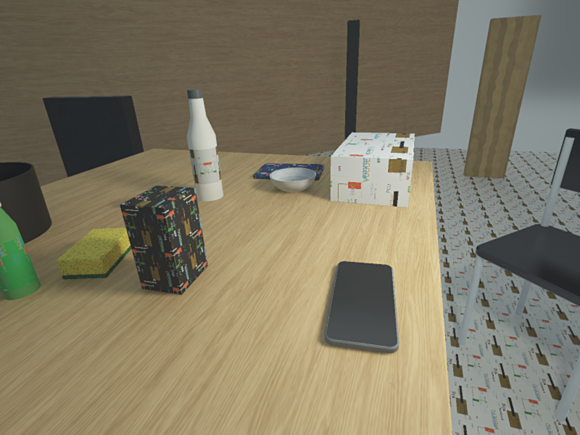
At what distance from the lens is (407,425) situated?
27.4 cm

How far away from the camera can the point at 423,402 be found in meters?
0.292

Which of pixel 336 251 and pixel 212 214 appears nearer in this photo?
pixel 336 251

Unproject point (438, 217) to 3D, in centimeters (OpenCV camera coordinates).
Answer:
(113.1, -0.3, 259.3)

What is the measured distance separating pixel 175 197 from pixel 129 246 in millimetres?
198

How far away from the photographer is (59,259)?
0.478m

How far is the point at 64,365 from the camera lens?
0.346 metres

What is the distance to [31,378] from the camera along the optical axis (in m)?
0.332

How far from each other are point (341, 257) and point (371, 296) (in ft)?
0.359

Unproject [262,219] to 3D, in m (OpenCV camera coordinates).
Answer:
(-0.054, 0.003, 0.654)

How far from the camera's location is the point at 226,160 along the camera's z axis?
3.530 feet

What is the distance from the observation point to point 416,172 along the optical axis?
879 mm

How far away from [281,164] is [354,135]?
0.740 feet

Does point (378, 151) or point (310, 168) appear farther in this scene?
point (310, 168)

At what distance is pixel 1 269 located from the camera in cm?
43.2

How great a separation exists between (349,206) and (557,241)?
1.069m

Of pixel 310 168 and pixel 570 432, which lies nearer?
pixel 310 168
